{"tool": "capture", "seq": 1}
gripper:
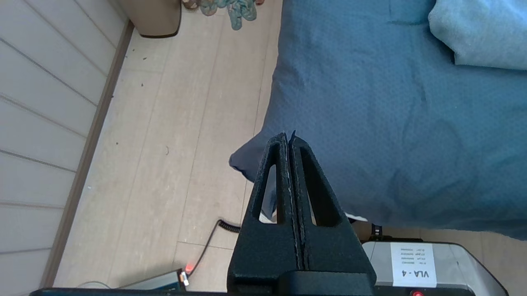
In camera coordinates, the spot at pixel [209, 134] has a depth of 979 mm.
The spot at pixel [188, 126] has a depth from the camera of 988 mm.
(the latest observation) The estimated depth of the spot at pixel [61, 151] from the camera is 827 mm.
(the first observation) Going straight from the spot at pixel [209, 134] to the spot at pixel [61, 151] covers 462 mm.
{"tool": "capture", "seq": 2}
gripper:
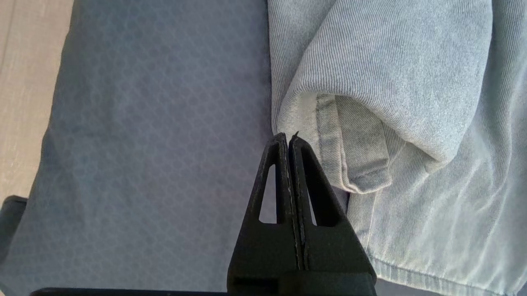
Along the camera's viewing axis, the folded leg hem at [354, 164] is 213 mm out.
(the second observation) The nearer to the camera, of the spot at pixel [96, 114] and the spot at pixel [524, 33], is the spot at pixel [96, 114].
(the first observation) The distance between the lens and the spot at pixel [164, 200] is 950 mm.
